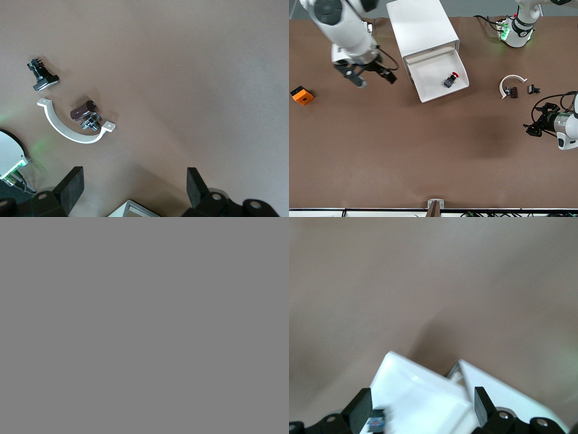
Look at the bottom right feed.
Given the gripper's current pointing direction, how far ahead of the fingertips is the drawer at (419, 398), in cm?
22.1 centimeters
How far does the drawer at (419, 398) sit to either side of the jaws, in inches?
left: 0.8 inches
